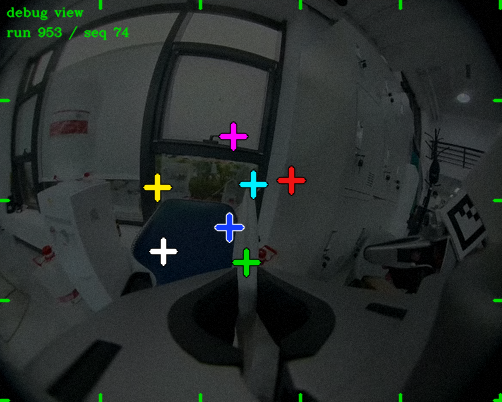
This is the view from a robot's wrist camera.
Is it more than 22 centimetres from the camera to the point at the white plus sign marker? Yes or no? Yes.
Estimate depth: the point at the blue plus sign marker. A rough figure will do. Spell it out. Fifty centimetres.
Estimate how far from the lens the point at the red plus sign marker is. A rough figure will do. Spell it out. Seventy-seven centimetres.
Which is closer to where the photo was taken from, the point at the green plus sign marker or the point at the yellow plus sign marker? The point at the green plus sign marker.
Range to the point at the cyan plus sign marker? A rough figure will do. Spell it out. One hundred twenty-four centimetres.
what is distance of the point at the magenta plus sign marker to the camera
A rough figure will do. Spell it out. One hundred one centimetres.
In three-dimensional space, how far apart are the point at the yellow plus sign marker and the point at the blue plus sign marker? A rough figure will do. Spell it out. Ninety centimetres.
